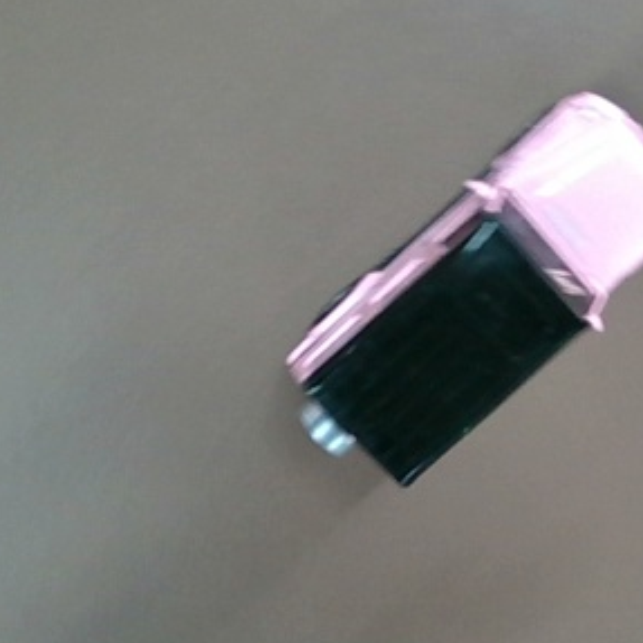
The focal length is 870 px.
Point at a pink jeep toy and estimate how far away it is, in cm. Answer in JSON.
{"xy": [442, 330], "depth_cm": 24.2}
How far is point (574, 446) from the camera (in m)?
0.301
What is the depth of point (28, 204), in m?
0.263
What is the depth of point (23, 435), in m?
0.280
